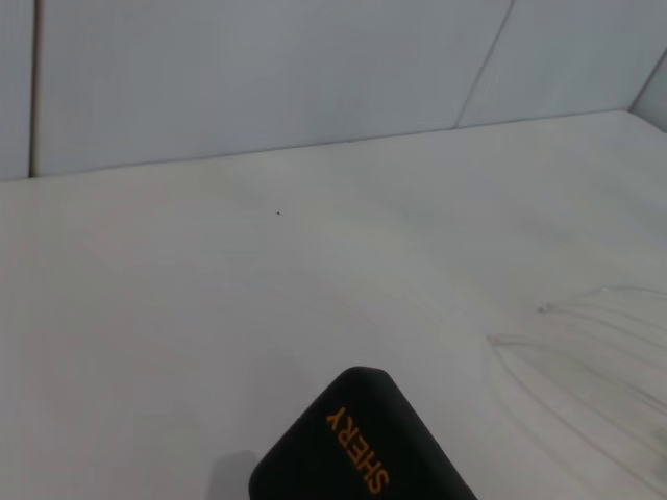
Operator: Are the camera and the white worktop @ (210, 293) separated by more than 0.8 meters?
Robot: No.
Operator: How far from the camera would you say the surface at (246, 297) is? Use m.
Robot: 0.346 meters.
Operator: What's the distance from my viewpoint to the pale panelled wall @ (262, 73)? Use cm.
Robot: 42.4 centimeters.
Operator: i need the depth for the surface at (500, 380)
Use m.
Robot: 0.354 meters.
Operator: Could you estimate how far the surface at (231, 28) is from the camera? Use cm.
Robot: 38.8 centimeters.
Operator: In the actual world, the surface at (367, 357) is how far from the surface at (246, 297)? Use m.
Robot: 0.073 meters.
